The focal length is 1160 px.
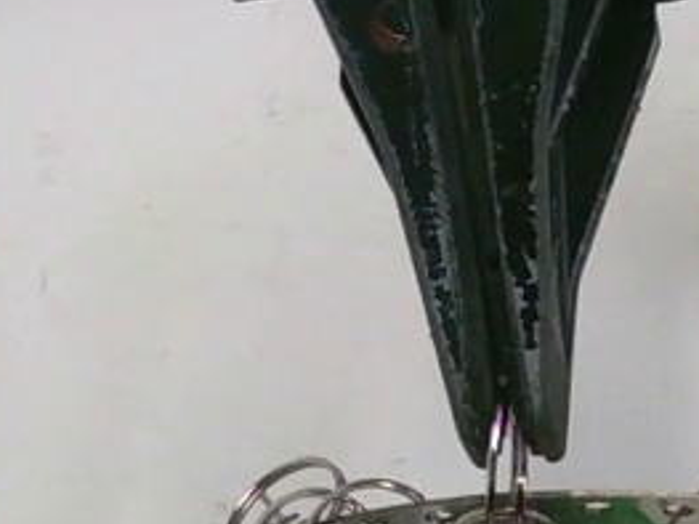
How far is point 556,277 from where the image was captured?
14.2cm

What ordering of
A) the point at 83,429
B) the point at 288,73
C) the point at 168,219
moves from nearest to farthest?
1. the point at 83,429
2. the point at 168,219
3. the point at 288,73

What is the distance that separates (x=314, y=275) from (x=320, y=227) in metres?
0.026

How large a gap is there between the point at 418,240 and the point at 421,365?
31.5 cm

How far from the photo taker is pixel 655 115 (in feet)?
1.683

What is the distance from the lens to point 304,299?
49.3cm

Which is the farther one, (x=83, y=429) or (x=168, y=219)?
(x=168, y=219)

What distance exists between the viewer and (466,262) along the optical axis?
0.142 m

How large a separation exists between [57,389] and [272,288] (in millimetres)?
95

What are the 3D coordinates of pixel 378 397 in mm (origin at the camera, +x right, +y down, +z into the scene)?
(12, 53, 452)

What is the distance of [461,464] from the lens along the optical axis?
0.423 m

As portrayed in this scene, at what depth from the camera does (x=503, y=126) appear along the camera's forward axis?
0.138 meters

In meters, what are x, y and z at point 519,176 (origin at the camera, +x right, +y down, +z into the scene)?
(0.021, -0.010, 0.139)

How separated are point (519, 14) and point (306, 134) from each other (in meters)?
0.425

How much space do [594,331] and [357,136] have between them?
158 millimetres

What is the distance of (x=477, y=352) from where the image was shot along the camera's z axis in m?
0.146

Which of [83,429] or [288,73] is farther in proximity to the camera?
[288,73]

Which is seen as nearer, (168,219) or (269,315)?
(269,315)

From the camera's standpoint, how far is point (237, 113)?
0.577 metres

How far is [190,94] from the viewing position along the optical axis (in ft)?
1.950

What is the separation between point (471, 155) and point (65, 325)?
40.1 cm

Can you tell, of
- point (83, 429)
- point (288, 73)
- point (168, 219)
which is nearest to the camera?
point (83, 429)

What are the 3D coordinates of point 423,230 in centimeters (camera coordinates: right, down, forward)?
(1.0, -0.4, 14.5)
